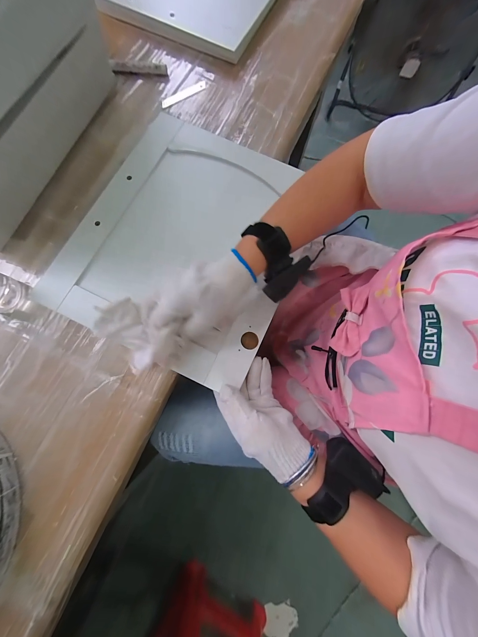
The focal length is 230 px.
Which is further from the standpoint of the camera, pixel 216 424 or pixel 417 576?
pixel 216 424

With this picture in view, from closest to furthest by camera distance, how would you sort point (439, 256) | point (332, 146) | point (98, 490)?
point (439, 256), point (98, 490), point (332, 146)

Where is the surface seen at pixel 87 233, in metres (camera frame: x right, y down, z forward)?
(-0.237, -0.134, 0.365)

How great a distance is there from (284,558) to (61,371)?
1.291 meters

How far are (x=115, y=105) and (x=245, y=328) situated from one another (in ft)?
1.572

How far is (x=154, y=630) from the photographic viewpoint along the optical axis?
93.1 centimetres

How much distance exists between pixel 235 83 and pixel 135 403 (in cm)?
62.1

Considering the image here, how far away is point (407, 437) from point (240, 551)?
1.214m

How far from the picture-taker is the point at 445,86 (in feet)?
3.997

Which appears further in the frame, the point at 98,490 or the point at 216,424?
the point at 216,424

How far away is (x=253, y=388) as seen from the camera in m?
0.344

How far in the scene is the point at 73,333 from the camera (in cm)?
34.5

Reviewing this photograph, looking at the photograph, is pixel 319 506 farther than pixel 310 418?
No

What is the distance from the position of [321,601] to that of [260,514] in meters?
0.365

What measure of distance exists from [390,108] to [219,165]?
5.126ft

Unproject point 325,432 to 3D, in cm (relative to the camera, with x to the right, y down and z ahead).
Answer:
(13.6, 18.0, 36.9)

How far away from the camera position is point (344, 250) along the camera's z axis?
0.440 metres

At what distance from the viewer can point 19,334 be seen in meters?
0.336

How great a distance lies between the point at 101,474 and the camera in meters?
0.304

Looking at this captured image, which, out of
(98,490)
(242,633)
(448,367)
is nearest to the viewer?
(448,367)

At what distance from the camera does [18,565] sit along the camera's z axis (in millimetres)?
276

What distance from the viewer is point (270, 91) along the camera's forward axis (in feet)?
1.498

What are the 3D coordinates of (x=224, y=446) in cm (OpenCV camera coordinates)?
(-2.3, 20.9, 38.2)
